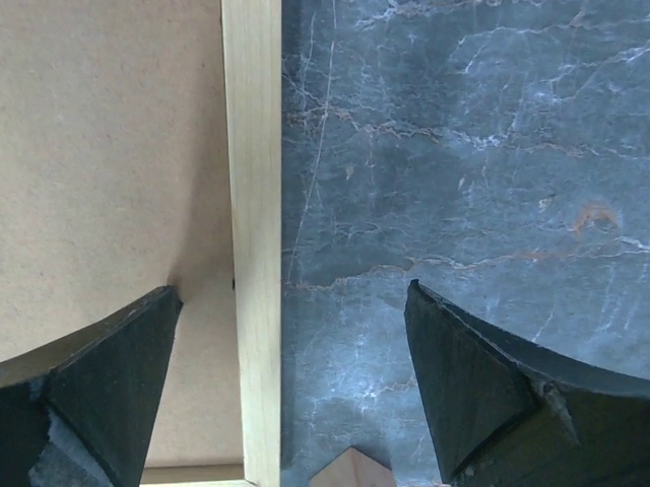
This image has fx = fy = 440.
The camera sees pixel (140, 278) at a depth of 149 mm.
Depth-wise, of pixel (458, 122) and pixel (232, 22), the nearer is pixel (232, 22).
The camera sees pixel (77, 315) at a depth of 150 mm.
